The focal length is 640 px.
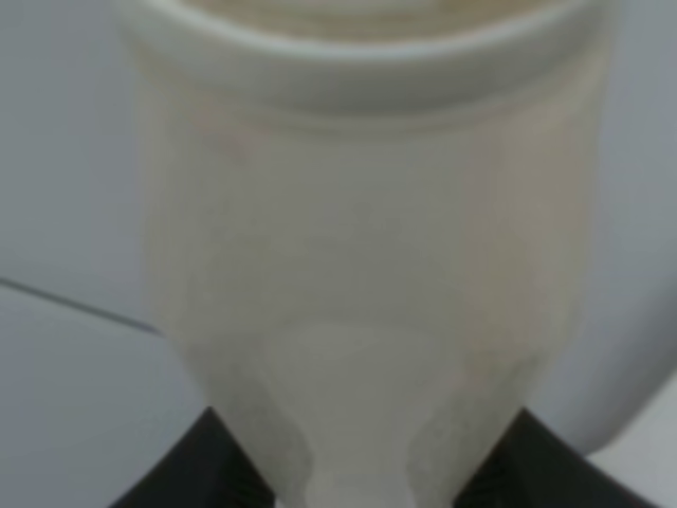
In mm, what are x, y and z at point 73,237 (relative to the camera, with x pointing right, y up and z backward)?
(-101, 5, -248)

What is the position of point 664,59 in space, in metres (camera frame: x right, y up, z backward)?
(0.128, 0.075, -0.255)

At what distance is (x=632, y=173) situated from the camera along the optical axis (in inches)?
10.74

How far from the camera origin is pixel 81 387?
26.8 centimetres

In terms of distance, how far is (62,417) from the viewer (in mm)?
272

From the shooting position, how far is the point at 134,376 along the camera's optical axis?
0.878 ft

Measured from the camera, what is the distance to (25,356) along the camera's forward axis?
0.258 metres

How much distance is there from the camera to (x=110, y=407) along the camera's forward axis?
0.889ft

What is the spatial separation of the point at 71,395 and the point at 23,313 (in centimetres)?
4.0

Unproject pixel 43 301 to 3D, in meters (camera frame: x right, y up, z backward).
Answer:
(-0.114, -0.020, -0.252)

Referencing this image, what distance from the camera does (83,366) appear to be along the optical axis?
0.869 ft

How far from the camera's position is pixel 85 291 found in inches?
10.03

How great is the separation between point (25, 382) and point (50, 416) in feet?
0.061

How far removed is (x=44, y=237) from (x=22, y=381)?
61 mm

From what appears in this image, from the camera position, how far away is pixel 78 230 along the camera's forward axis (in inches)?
9.73

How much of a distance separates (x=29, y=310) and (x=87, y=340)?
0.081 feet

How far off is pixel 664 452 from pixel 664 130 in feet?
0.463
